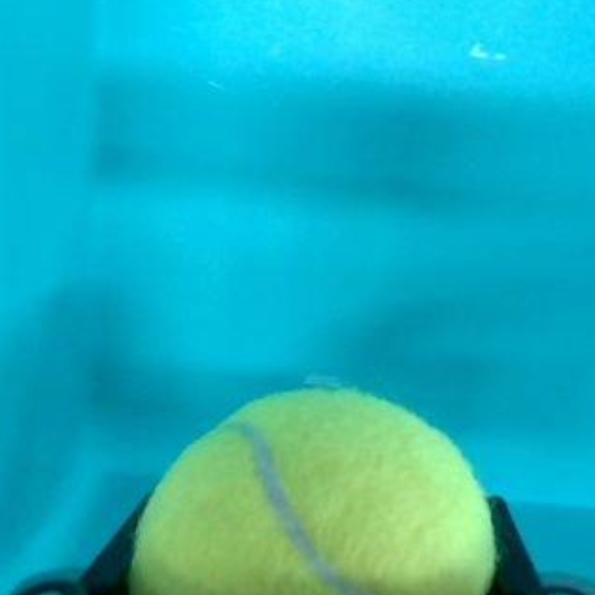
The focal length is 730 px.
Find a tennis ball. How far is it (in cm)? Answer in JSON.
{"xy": [312, 567], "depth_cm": 11.0}
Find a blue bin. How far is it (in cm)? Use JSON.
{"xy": [539, 127], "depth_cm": 22.3}
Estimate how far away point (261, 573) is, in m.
0.110
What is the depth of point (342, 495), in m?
0.117
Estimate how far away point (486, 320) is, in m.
0.242
